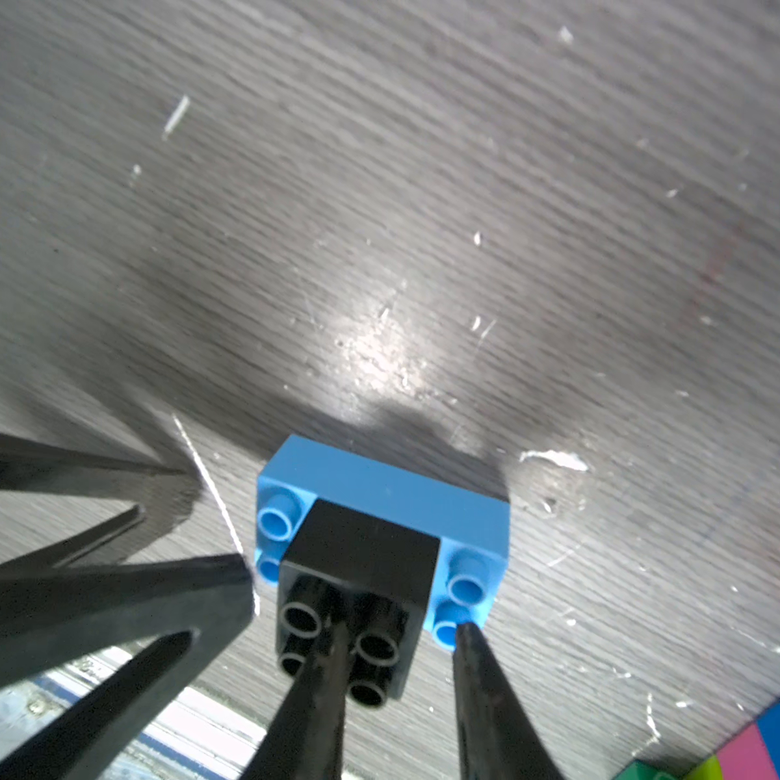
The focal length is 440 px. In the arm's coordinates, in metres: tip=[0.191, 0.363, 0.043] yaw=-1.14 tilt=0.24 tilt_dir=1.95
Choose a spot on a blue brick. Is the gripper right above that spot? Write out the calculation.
Blue brick: pixel (383, 495)
Where the gripper would land: (413, 642)
Error right in the image ≈ -0.012 m
Error up in the image ≈ 0.019 m
Image right, in the arm's axes = (cos(yaw), sin(yaw)) = (cos(-1.14), sin(-1.14)) = (0.418, -0.909)
Image up, in the arm's axes = (-sin(yaw), cos(yaw)) = (0.909, 0.418)
Move = error right × image right + error up × image up = -0.012 × (0.418, -0.909) + 0.019 × (0.909, 0.418) = (0.012, 0.019) m
Target = tip + move = (0.191, 0.363) + (0.012, 0.019) = (0.203, 0.382) m
Distance to move = √(0.012² + 0.019²) = 0.022 m
Lined up (within 0.02 m)? 0.022 ≥ 0.02, so no
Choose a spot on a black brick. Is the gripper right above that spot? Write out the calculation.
Black brick: pixel (362, 560)
Where the gripper would land: (413, 642)
Error right in the image ≈ -0.011 m
Error up in the image ≈ 0.017 m
Image right, in the arm's axes = (cos(yaw), sin(yaw)) = (cos(-1.14), sin(-1.14)) = (0.418, -0.909)
Image up, in the arm's axes = (-sin(yaw), cos(yaw)) = (0.909, 0.418)
Move = error right × image right + error up × image up = -0.011 × (0.418, -0.909) + 0.017 × (0.909, 0.418) = (0.011, 0.017) m
Target = tip + move = (0.191, 0.363) + (0.011, 0.017) = (0.202, 0.380) m
Distance to move = √(0.011² + 0.017²) = 0.02025 m
Lined up (within 0.02 m)? 0.02025 ≥ 0.02, so no
